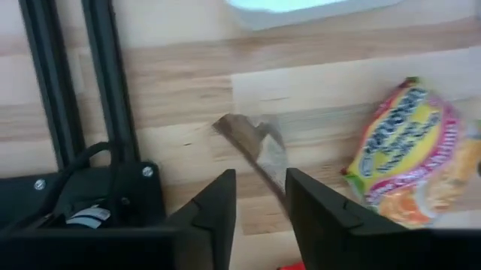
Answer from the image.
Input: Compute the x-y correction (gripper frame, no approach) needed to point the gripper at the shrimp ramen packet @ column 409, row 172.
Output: right 14.2 centimeters, down 5.0 centimeters
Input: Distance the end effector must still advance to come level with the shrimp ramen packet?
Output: approximately 9.9 centimeters
